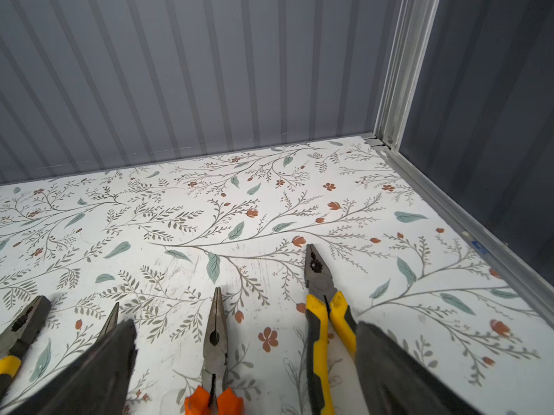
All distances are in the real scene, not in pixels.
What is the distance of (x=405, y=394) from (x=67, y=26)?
0.568 meters

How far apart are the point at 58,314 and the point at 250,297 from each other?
0.188 metres

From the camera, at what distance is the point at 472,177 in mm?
355

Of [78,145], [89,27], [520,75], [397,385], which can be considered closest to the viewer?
[397,385]

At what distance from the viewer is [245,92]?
43.7 centimetres

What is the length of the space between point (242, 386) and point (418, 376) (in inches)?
5.39

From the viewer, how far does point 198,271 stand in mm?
242

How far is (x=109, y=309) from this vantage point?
208 mm

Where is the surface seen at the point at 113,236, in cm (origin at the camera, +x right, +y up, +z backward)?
(-21.5, -3.6, -28.1)

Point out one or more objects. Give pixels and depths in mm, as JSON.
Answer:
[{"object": "floral table", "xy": [176, 216], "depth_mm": 308}]

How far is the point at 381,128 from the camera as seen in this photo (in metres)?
0.504

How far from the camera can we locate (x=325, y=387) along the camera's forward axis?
0.157 m

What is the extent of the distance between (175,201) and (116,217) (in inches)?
3.34

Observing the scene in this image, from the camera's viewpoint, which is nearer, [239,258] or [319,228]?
[239,258]

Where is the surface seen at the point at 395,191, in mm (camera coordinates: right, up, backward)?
(154, 21, -332)

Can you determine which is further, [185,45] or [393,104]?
[393,104]

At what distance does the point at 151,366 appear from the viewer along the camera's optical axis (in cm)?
17.5

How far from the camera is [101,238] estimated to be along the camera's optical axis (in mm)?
278
